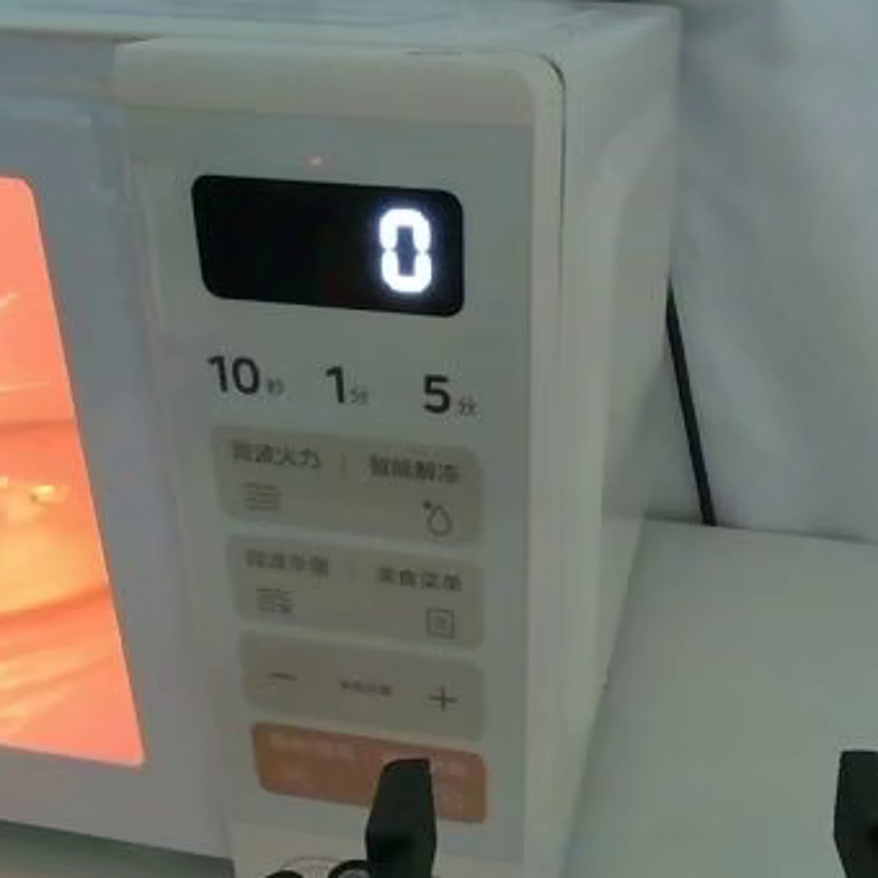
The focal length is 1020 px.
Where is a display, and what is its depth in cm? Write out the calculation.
Location: (308, 244)
Opposite edges: (197, 237), (459, 254)
Span in pixels = sqrt((459 - 197)**2 + (254 - 237)**2) = 263 px
Real span ~ 5.1 cm
Depth = focal length * real span / span in pixels = 1020 * 5.1 / 263 = 19.8 cm
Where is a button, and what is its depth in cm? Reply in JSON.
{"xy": [313, 765], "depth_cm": 24.7}
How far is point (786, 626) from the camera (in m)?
0.456
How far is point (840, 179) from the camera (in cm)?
44.5
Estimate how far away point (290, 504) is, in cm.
21.6
